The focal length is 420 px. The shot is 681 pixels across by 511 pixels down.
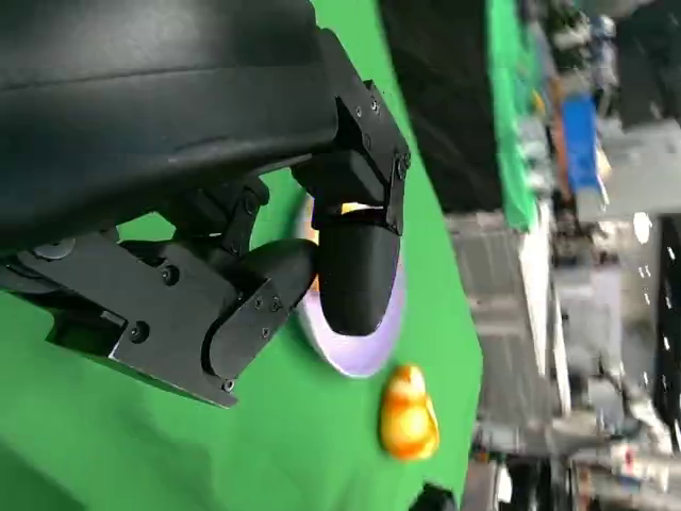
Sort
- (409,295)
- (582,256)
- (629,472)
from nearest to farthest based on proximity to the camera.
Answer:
(409,295) < (629,472) < (582,256)

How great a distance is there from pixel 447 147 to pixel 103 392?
1007 millimetres

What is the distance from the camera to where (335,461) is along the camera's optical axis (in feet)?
1.243

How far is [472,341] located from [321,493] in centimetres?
54.1

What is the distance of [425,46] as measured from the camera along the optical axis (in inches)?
36.25

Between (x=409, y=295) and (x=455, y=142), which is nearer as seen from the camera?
(x=409, y=295)

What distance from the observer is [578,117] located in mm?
1061

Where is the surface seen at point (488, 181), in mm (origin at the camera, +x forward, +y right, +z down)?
(1103, 375, -200)

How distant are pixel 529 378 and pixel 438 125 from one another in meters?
1.406

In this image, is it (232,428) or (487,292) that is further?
(487,292)

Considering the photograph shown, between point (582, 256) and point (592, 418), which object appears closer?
point (592, 418)

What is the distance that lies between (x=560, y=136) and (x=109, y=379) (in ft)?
3.864

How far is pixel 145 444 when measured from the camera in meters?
0.222

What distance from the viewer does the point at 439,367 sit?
2.112ft

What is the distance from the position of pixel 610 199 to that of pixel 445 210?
61.4cm

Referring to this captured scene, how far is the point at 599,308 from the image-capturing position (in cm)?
490.9

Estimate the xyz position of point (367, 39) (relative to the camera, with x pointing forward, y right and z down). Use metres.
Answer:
(0.512, 0.026, -0.268)

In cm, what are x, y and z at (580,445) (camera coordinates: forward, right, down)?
(237.2, 133.9, 108.2)

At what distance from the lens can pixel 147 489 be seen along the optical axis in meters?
0.221

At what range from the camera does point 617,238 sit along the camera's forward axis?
4974 mm

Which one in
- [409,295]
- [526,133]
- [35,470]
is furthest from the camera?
[526,133]

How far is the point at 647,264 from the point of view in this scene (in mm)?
4723

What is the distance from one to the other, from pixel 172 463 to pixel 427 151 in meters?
0.997
